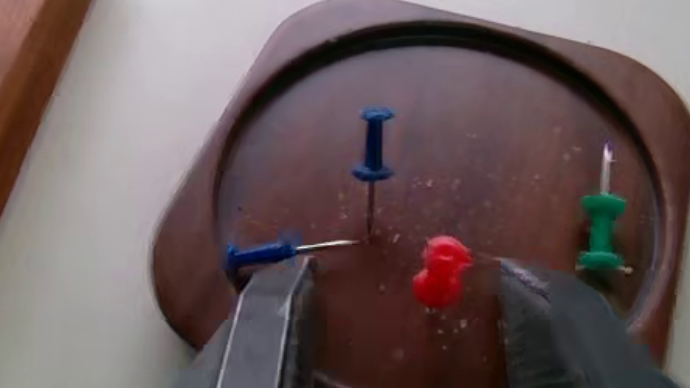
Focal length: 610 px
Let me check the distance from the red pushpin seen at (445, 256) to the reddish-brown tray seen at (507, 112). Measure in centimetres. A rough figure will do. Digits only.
4
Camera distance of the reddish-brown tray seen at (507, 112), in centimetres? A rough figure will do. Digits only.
13
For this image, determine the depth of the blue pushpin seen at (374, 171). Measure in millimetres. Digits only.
119
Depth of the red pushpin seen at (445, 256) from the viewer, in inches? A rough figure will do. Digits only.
4
